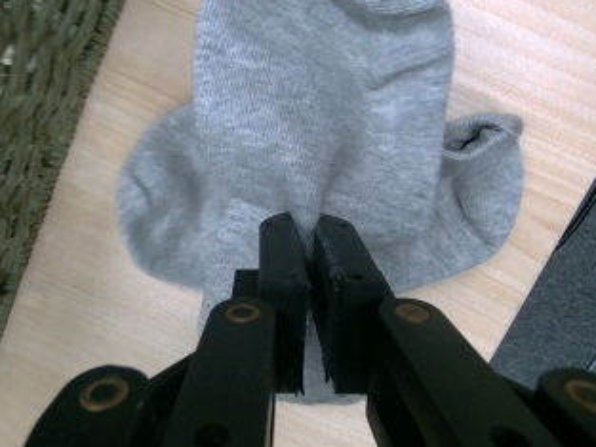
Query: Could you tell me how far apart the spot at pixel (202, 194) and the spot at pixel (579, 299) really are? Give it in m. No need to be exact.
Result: 0.94 meters
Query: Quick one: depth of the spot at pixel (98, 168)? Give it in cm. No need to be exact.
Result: 16 centimeters
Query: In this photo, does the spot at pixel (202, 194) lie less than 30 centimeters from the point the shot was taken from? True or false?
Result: true
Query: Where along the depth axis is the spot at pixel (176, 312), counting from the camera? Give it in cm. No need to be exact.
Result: 17 centimeters
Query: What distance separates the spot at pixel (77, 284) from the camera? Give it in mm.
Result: 168 millimeters
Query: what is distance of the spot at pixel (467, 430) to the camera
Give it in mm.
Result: 48 millimeters
